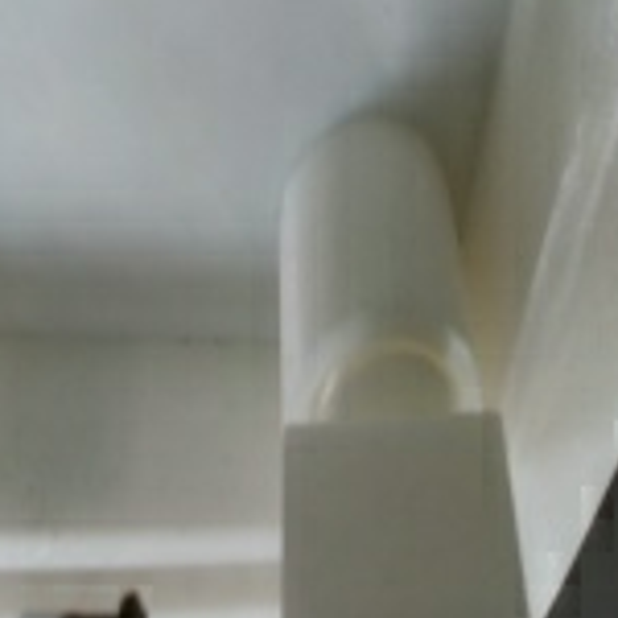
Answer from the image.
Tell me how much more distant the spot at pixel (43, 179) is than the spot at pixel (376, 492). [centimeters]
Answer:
3.0
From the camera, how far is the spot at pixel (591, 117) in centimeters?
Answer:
8.3
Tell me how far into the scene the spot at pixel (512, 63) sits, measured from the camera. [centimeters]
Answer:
10.6
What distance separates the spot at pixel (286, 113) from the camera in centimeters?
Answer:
11.3
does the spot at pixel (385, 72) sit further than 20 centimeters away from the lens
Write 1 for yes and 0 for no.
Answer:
0
